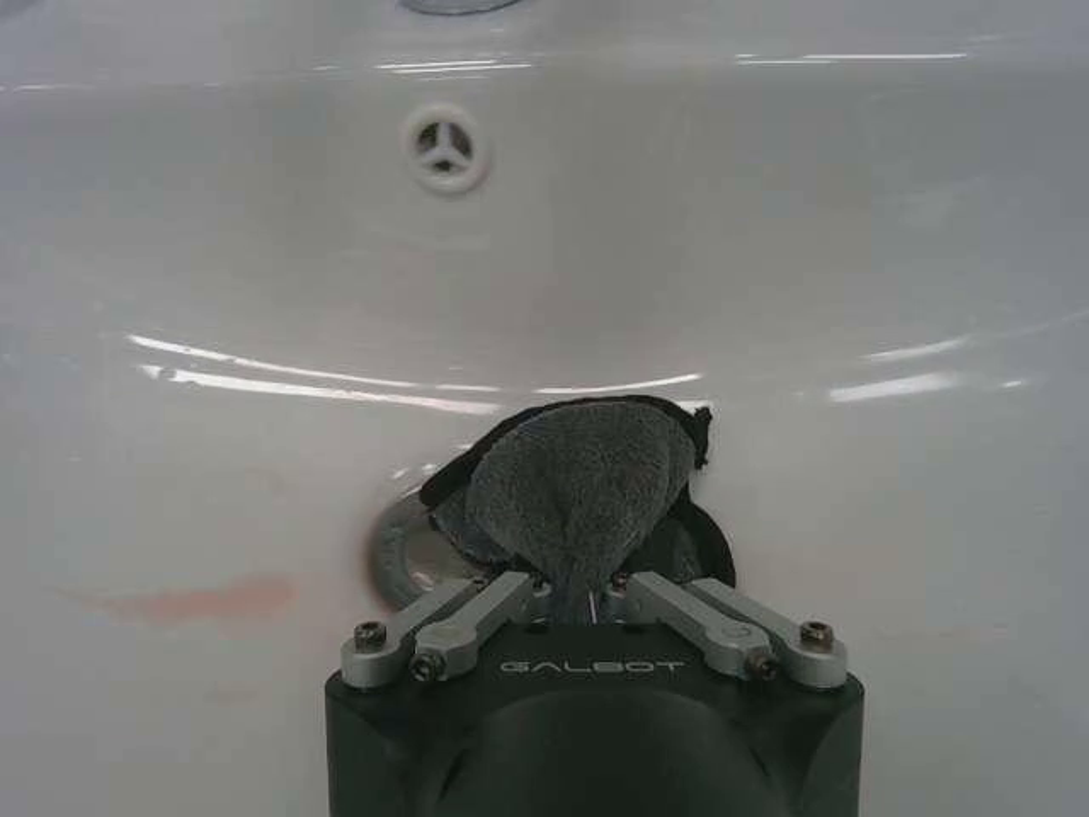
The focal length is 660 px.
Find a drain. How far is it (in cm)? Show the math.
Pixel: (444, 143)
Opposite edges: (445, 106), (445, 193)
Span in pixels = 193 - 106 = 87 px
Physical span ≈ 2.8 cm
Depth = focal length * physical span / span in pixels = 660 * 2.8 / 87 = 21.2 cm
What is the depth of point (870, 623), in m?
0.218
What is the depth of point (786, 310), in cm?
24.0
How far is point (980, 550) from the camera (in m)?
0.221
